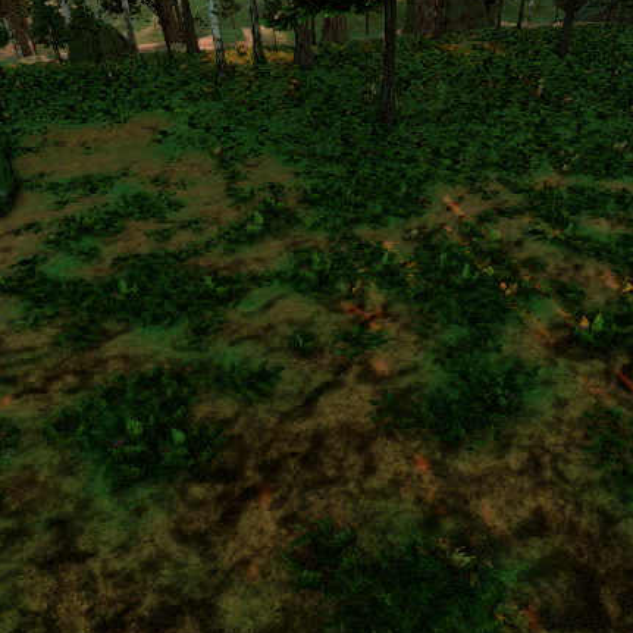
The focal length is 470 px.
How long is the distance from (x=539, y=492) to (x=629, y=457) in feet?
4.49

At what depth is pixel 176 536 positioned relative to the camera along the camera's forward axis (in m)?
5.44

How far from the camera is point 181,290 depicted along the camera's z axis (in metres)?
10.4

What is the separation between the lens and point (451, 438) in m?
6.28

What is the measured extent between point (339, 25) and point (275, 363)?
33785 mm

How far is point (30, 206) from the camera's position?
14.4m

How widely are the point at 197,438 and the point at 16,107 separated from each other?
17.8 metres

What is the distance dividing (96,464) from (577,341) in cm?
766

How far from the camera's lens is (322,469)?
6.10 m

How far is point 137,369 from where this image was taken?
8072mm

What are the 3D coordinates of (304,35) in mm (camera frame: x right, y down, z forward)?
(-485, -12199, 21052)

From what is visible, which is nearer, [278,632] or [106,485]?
[278,632]

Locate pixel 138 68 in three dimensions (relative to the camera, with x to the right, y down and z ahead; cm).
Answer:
(-770, -1075, 2113)

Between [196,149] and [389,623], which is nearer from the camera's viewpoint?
[389,623]

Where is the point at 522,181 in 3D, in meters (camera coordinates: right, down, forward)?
(6.42, -4.18, 14.65)

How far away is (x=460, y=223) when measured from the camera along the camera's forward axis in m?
12.2

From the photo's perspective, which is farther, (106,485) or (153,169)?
(153,169)

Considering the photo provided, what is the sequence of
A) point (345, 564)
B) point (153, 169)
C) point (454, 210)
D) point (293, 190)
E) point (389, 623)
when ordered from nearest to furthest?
point (389, 623)
point (345, 564)
point (454, 210)
point (293, 190)
point (153, 169)

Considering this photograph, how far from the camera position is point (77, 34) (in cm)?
2990

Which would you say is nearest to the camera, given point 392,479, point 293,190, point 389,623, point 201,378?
point 389,623

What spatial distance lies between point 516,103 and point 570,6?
6.77 meters

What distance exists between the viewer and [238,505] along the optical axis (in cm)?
573

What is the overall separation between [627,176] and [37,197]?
59.4 feet
